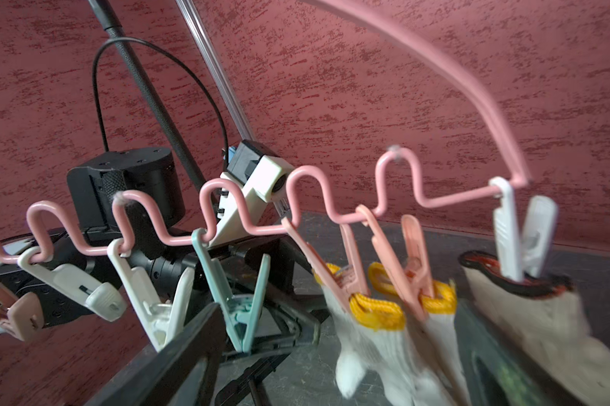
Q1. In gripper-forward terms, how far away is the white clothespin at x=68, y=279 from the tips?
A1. approx. 0.083 m

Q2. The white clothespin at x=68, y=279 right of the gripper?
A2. no

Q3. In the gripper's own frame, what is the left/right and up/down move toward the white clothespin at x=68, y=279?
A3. left: 0.215 m; down: 0.077 m

